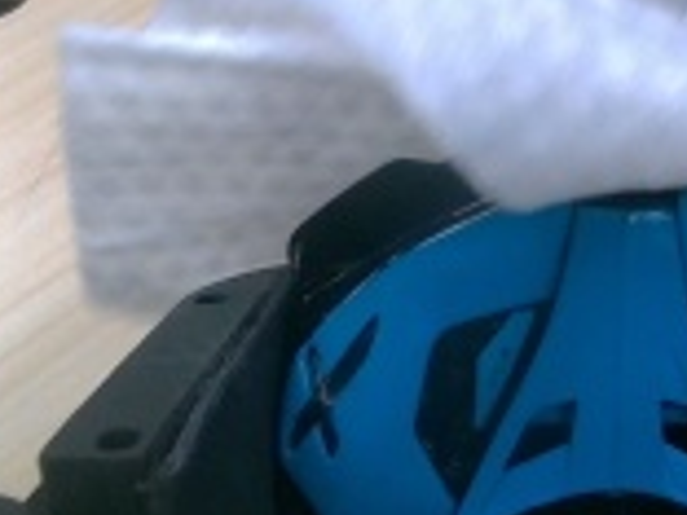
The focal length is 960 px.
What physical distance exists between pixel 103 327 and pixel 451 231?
0.227 meters

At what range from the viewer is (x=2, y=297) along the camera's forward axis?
11.91 inches

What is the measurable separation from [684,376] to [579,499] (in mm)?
14

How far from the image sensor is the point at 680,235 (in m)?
0.077

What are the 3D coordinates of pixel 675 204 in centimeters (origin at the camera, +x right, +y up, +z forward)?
(2.8, 0.4, 7.7)

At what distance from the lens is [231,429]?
8.0cm

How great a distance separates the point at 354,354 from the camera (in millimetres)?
85

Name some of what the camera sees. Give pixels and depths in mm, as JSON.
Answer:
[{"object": "wipe", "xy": [596, 24], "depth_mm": 86}]

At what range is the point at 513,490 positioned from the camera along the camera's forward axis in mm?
79

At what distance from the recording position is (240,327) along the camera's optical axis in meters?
0.087

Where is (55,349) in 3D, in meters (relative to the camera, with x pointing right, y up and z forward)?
(-0.080, -0.026, 0.289)

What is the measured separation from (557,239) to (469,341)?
1.2 centimetres

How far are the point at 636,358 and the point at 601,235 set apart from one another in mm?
11

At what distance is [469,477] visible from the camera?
81 millimetres

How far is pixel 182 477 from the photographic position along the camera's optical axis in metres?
0.072
